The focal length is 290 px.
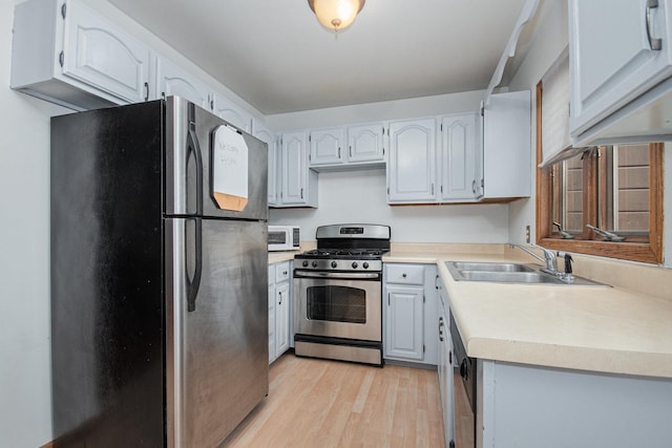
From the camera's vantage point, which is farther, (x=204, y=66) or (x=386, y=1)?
(x=204, y=66)

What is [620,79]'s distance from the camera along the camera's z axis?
0.60 meters

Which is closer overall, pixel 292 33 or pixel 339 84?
pixel 292 33

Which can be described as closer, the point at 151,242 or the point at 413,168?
the point at 151,242

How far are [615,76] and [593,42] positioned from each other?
0.16 m

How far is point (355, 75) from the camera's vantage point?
8.38 feet

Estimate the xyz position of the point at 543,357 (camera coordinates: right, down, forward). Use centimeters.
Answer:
(41, 26, 57)

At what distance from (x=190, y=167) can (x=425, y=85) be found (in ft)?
7.67

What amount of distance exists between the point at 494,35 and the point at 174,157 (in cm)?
222

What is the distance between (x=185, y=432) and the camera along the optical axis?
126 centimetres

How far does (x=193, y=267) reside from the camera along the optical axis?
129cm

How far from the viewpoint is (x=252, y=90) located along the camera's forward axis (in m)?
2.88

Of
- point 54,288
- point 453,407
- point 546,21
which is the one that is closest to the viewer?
point 453,407

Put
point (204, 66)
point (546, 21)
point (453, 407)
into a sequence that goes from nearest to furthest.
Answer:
point (453, 407)
point (546, 21)
point (204, 66)

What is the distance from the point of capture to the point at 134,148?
128 cm

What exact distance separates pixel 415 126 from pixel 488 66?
0.73 metres

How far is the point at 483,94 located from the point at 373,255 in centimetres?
191

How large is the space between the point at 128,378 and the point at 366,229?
7.29 feet

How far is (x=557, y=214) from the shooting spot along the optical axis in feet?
6.37

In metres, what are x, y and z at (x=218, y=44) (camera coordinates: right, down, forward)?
(-0.86, -1.32, 2.14)

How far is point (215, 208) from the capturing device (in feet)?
4.64

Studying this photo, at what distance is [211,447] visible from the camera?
141 cm

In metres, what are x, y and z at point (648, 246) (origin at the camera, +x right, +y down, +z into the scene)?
(1.10, 0.08, 1.03)
